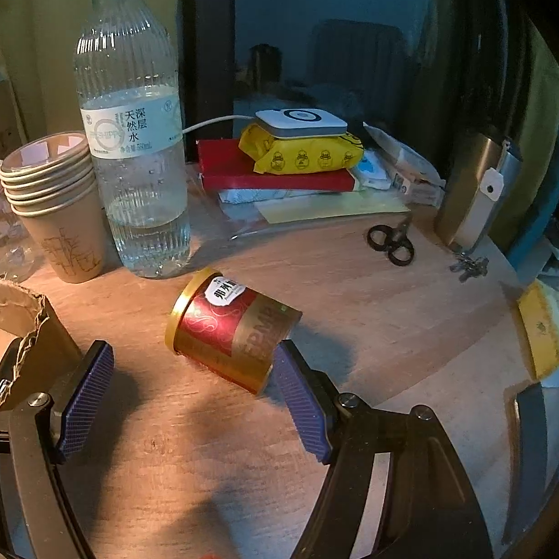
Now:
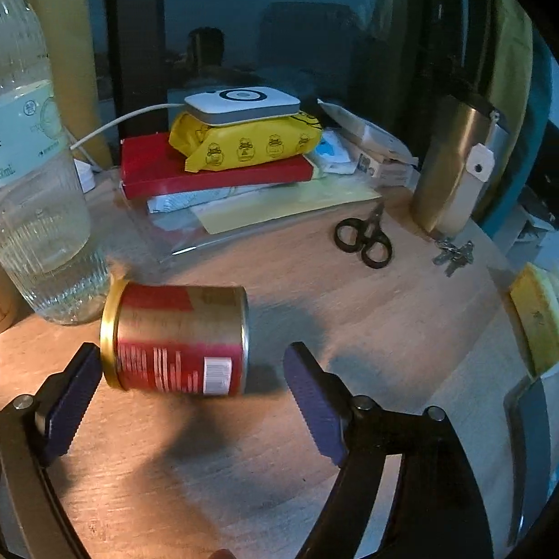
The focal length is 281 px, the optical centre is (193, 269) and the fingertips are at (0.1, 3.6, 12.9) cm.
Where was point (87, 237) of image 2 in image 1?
[184, 208]
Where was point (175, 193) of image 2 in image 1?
[243, 189]
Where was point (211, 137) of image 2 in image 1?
[276, 147]
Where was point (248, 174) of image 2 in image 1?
[302, 180]
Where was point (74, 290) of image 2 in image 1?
[161, 250]
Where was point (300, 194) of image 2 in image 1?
[342, 202]
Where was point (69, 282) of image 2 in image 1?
[158, 243]
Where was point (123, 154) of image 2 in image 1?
[199, 152]
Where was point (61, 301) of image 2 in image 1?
[149, 256]
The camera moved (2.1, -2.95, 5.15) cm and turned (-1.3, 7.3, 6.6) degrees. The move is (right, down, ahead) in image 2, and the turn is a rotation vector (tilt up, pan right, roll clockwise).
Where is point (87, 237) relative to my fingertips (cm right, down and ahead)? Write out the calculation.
Same point in image 1: (184, 208)
Lens distortion: too large to triangulate
Depth: about 14.6 cm
Right of the camera: about -5.8 cm
Down from the camera: about -1.7 cm
Offset = (right, down, depth) - fingertips = (-5.8, -1.7, 14.6) - (0.1, 3.6, 12.9) = (-5.9, -5.3, 1.7) cm
If I closed now, would that point be between the fingertips? no
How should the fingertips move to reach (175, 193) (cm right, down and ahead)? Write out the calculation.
Same point in image 1: (243, 189)
Lens distortion: too large to triangulate
Depth: about 23.3 cm
Right of the camera: about -1.5 cm
Down from the camera: about -6.5 cm
Offset = (right, down, depth) - fingertips = (-1.5, -6.5, 23.3) - (0.1, 3.6, 12.9) = (-1.6, -10.1, 10.4) cm
If I closed now, would that point be between the fingertips? no
